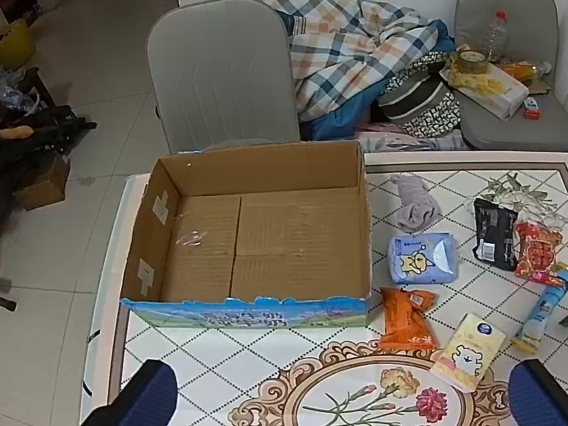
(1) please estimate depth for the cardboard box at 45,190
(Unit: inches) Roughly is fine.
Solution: about 62 inches
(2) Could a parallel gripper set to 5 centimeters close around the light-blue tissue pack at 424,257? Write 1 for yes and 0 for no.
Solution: 0
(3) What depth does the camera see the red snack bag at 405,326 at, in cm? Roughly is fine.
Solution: about 52 centimeters
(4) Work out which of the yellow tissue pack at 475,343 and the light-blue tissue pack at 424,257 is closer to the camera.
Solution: the yellow tissue pack
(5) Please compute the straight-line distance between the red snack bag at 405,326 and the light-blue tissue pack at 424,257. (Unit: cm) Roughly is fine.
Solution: about 11 centimeters
